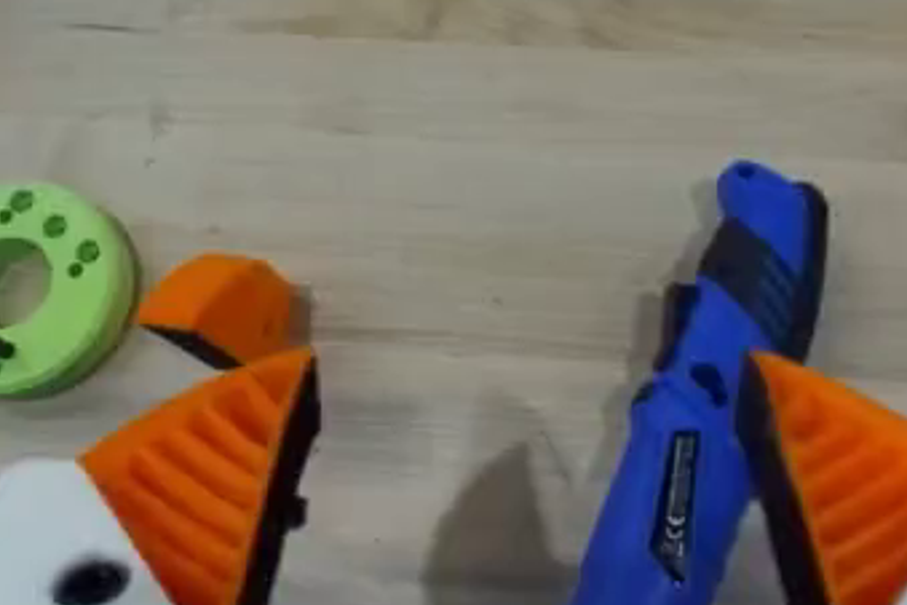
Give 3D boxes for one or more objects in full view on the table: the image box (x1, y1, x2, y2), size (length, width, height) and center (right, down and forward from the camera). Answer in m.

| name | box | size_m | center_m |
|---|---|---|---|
| orange plastic part | [139, 254, 294, 367] | [0.039, 0.033, 0.073] | [-0.081, 0.004, 0.362] |

